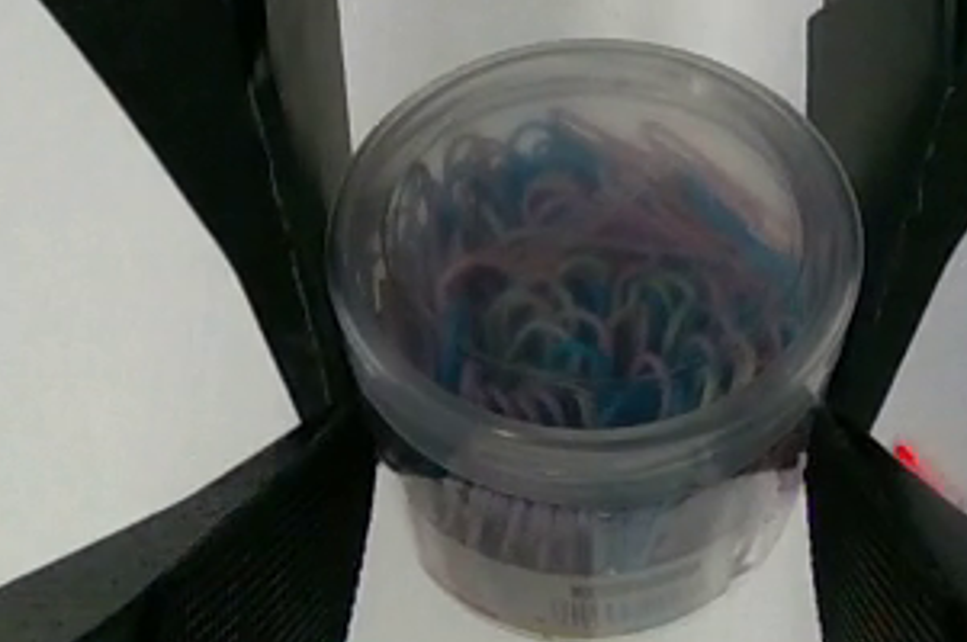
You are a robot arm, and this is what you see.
Q: the depth at the tub?
(A) 4.0 cm
(B) 13.6 cm
(C) 7.3 cm
A: B
Q: Looking at the picture, what's the actual width of the tub?
(A) 3.8 cm
(B) 2.6 cm
(C) 5.7 cm
A: C
